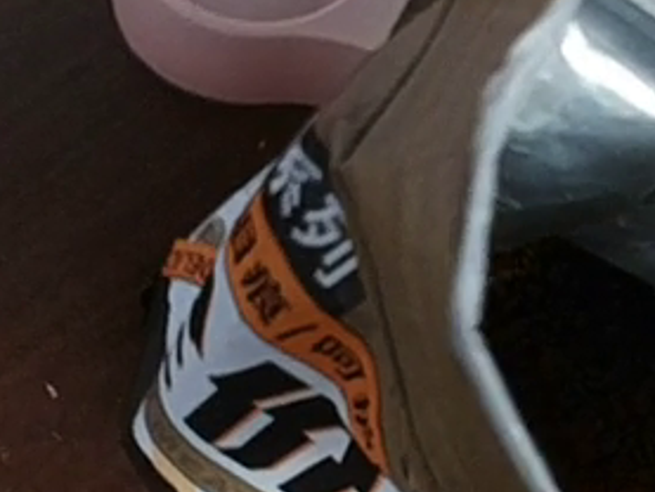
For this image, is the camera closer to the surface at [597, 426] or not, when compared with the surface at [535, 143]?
no
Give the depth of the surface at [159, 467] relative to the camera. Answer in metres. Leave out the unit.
0.207
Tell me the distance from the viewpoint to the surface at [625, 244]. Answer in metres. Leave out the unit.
0.197
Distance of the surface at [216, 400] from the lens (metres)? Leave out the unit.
0.170
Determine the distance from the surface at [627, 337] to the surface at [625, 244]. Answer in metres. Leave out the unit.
0.074
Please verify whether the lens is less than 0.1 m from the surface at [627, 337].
no
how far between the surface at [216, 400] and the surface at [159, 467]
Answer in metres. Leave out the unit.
0.050
